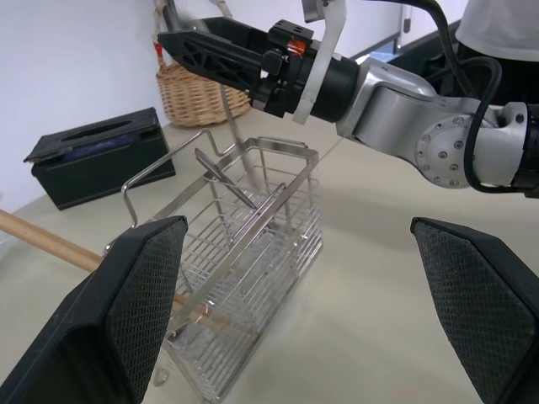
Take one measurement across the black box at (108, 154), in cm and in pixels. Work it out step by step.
True size ≈ 19.6 cm
Edges: (36, 178), (164, 137)
Apparent size = sqrt((164 - 36)^2 + (178 - 137)^2) = 134 px
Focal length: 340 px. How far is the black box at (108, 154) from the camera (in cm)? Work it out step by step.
Depth = focal length * true size / apparent size = 340 * 19.6 / 134 = 49.7 cm
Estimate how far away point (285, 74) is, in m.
0.22
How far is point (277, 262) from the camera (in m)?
0.30
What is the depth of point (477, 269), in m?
0.07
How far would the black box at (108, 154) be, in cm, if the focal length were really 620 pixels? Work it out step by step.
Depth = focal length * true size / apparent size = 620 * 19.6 / 134 = 90.7 cm
